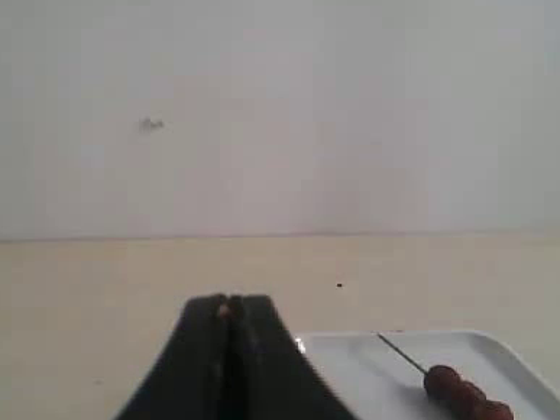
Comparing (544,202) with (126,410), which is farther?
(544,202)

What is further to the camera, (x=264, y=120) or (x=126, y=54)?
(x=264, y=120)

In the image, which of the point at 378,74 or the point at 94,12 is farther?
the point at 378,74

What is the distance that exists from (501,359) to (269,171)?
0.282 m

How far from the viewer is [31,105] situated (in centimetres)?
62.8

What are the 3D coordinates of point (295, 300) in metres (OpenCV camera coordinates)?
(0.014, 0.081, 0.652)

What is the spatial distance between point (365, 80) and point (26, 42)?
0.336m

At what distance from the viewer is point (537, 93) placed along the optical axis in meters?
0.815

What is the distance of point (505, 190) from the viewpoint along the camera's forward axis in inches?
34.02

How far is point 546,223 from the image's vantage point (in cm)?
90.9

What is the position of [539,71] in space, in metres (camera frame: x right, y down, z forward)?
(0.281, -0.152, 0.802)

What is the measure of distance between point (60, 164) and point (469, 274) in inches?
16.71

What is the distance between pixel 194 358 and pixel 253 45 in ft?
1.996

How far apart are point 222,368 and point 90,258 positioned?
0.606 metres

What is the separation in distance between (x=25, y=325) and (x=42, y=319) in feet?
0.048

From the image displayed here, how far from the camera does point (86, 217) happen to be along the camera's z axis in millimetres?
697

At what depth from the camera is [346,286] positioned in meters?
0.693

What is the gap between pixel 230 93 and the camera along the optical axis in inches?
27.18

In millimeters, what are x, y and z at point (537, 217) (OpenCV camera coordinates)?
(309, 8, 900)

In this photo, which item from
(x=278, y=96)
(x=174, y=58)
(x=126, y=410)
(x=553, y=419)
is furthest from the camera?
(x=278, y=96)

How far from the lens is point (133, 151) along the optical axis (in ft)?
2.239

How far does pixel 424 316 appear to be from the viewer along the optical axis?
66.0 cm

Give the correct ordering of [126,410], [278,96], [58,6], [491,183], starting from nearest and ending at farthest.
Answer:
[126,410] → [58,6] → [278,96] → [491,183]
